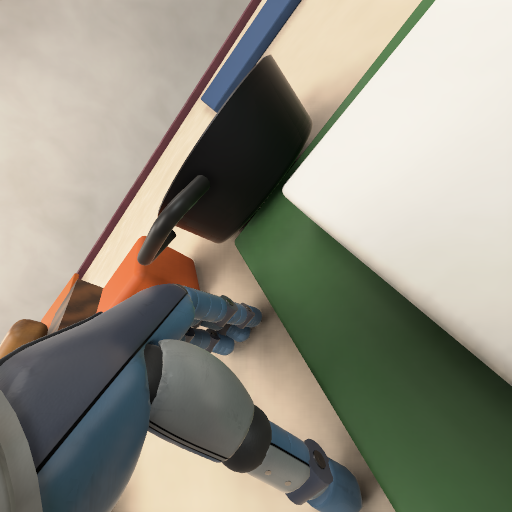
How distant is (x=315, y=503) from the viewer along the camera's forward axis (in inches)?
3.50

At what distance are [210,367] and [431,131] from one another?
0.095 m

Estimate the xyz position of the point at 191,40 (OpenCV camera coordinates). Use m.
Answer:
(-0.453, -1.513, 1.824)

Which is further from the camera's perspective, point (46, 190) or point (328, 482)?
point (46, 190)

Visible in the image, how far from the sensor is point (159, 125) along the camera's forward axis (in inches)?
77.44

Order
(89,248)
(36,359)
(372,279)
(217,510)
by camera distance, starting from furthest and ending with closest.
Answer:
1. (89,248)
2. (217,510)
3. (372,279)
4. (36,359)

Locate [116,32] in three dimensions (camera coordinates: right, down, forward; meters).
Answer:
(-0.894, -1.432, 1.666)

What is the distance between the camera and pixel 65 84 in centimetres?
167.9

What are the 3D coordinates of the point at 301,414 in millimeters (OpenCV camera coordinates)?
(23, 80, 132)

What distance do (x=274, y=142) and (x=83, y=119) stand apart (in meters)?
2.194

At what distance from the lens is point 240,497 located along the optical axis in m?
0.136

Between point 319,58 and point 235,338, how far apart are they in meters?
0.346

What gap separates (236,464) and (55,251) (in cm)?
254.4

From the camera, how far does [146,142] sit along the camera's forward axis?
6.503 feet

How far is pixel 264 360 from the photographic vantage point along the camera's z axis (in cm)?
16.6

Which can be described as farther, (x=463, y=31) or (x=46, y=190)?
(x=46, y=190)

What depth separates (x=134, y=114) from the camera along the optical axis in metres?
1.881

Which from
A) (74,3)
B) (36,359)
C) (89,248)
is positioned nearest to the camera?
(36,359)

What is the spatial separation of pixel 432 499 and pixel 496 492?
0.014m

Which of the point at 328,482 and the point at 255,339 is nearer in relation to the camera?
the point at 328,482

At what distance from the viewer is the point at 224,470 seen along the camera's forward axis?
5.92 inches

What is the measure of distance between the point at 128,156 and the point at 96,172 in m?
0.261

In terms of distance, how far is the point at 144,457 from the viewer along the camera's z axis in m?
0.212
